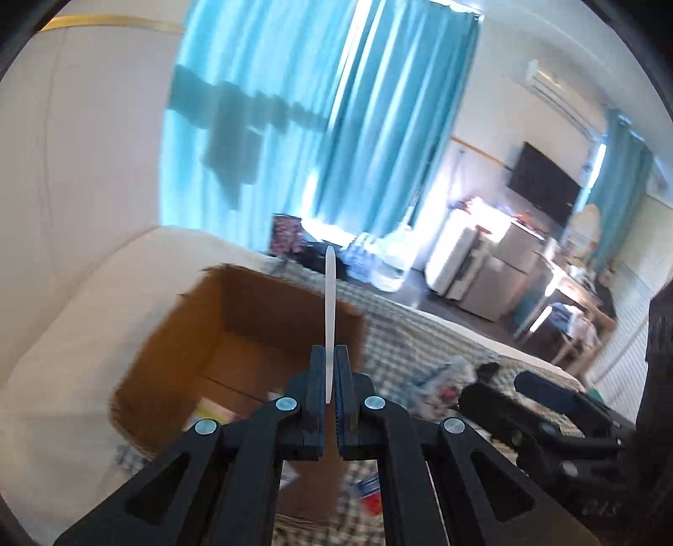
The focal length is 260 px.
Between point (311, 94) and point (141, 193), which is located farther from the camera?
point (311, 94)

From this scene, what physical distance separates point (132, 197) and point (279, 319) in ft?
1.612

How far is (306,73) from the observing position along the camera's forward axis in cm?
111.3

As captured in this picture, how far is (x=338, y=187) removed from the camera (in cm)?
208.5

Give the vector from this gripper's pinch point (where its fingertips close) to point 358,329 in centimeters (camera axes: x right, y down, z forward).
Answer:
(4.2, 1.9, 20.1)

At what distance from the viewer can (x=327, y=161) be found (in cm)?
195.6

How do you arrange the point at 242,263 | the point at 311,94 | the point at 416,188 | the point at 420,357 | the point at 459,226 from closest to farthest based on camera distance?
the point at 420,357, the point at 242,263, the point at 311,94, the point at 459,226, the point at 416,188

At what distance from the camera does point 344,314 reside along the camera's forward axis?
0.350 metres

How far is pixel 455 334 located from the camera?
1.827 ft

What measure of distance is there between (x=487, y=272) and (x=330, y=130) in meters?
1.617

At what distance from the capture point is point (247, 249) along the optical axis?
63.2cm

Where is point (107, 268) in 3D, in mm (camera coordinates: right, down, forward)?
(-507, -44, 440)

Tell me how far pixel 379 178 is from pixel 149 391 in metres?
2.099

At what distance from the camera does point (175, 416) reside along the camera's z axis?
297 millimetres

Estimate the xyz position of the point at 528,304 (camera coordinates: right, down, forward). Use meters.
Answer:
(1.768, 0.149, 1.763)

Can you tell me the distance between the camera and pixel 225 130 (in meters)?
0.746

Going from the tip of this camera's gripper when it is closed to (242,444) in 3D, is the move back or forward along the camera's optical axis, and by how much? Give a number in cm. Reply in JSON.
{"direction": "back", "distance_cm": 7.4}

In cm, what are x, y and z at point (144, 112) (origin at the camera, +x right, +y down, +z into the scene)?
(-41.3, -39.7, 37.3)

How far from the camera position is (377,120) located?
1701 mm

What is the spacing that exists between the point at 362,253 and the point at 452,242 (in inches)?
25.74

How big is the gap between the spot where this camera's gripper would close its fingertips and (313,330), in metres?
0.261

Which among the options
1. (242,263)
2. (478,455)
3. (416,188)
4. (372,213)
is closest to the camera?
(478,455)

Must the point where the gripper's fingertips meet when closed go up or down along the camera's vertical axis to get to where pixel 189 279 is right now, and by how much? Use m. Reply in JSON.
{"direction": "up", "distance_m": 0.053}

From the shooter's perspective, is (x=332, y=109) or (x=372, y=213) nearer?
(x=332, y=109)

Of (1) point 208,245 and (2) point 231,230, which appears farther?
(2) point 231,230

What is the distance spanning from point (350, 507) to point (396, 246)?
1.546 meters

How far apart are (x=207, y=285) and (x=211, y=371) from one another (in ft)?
0.459
